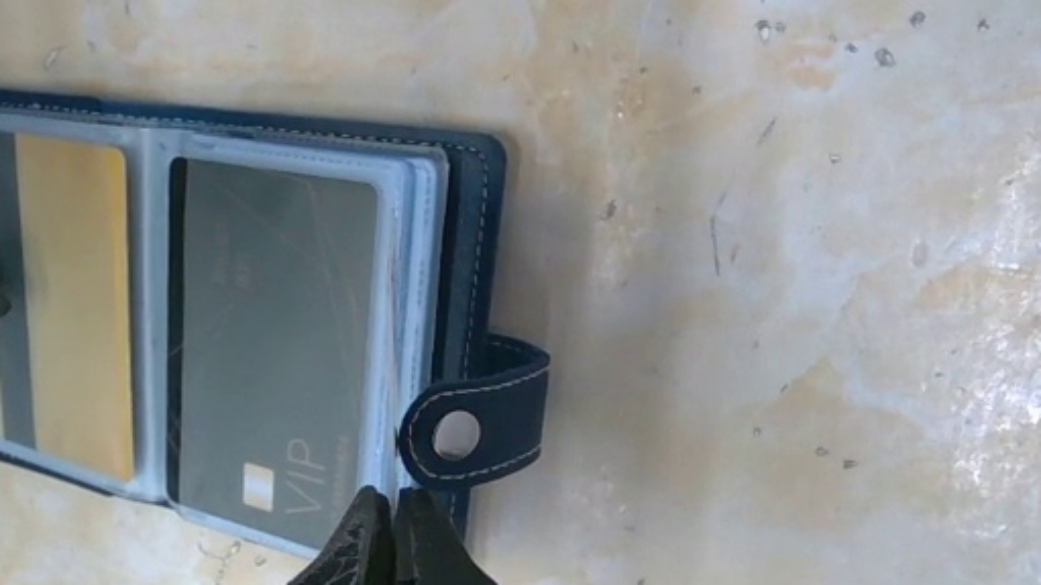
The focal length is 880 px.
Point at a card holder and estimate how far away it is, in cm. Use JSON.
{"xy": [241, 355], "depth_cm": 20.7}
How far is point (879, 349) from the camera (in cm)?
16.7
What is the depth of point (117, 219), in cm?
20.9
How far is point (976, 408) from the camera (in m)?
0.16
